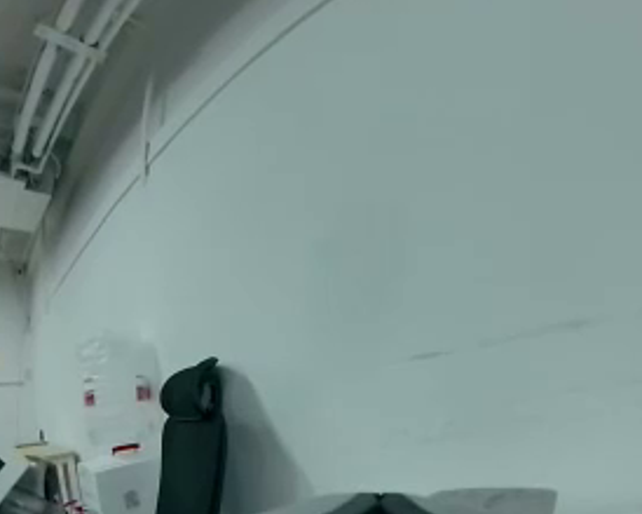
From the spot at pixel 633,36, how far is the spot at pixel 83,346?
Options: 182 cm | 513 cm | 861 cm | 305 cm
Answer:
182 cm
Which object, the spot at pixel 83,346 or the spot at pixel 279,372, has more distance to the camera?
Options: the spot at pixel 279,372 | the spot at pixel 83,346
Answer:
the spot at pixel 83,346
Give me the range from the camera to the spot at pixel 55,329.
Options: 130 cm | 59 cm | 284 cm | 622 cm
Answer:
284 cm
depth from camera for the spot at pixel 633,36
Options: 350 cm | 90 cm | 178 cm | 46 cm
Answer:
46 cm
Which is closer to where the photo was taken from, the spot at pixel 115,278 or the spot at pixel 59,404?
Options: the spot at pixel 115,278 | the spot at pixel 59,404
Answer:
the spot at pixel 115,278
